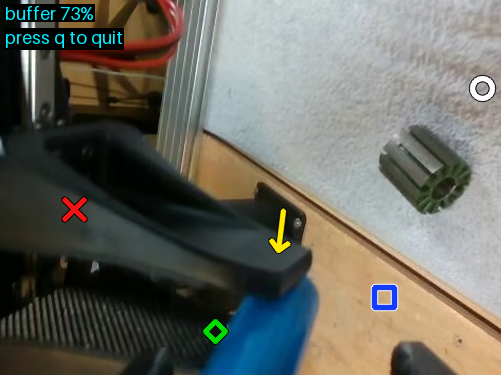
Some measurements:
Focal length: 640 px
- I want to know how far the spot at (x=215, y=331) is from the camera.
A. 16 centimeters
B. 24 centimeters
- A
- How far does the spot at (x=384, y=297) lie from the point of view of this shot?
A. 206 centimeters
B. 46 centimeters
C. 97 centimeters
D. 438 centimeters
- B
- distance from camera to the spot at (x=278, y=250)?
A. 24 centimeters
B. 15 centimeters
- B
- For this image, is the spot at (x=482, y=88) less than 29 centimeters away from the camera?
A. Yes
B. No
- B
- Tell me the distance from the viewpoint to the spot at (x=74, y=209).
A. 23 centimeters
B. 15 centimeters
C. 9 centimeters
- B
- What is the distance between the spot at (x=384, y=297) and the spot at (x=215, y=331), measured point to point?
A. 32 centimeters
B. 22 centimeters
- A
